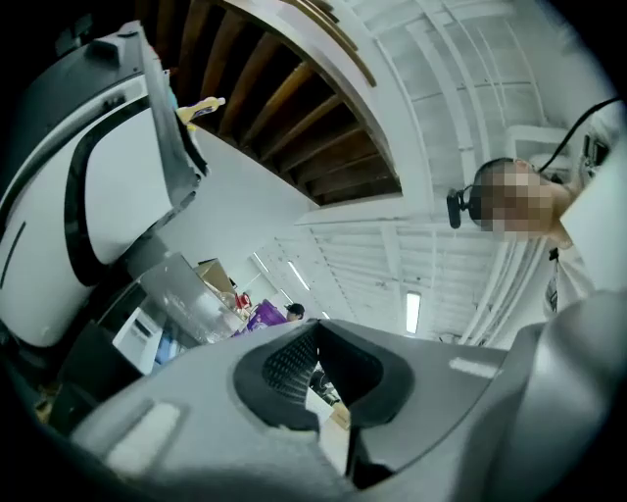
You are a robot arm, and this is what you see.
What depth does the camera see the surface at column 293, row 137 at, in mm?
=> 1200 millimeters
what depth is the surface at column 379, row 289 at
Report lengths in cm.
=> 262.7 centimeters
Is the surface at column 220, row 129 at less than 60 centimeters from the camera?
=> no
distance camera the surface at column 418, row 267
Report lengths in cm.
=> 181.1 centimeters
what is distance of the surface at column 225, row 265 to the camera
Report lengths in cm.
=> 149.8 centimeters
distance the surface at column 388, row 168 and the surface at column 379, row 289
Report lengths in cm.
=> 219.0 centimeters
